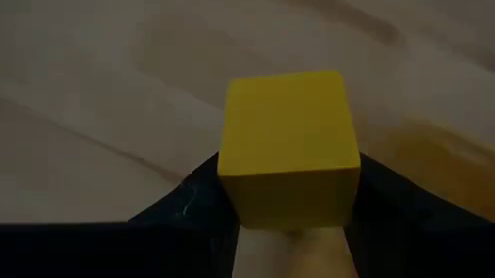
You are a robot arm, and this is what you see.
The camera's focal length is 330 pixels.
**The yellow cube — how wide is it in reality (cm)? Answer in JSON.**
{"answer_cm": 3.2}

